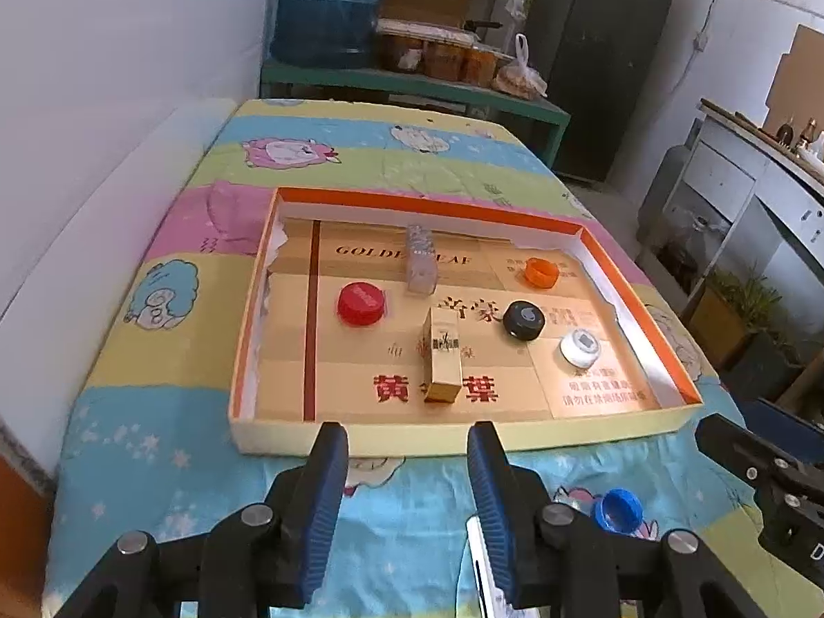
Euclidean the orange-rimmed cardboard tray located at (305, 370)–the red cap located at (359, 301):
5.8 cm
the red cap width estimate:
2.9 cm
the red cap z distance from camera:
26.9 cm
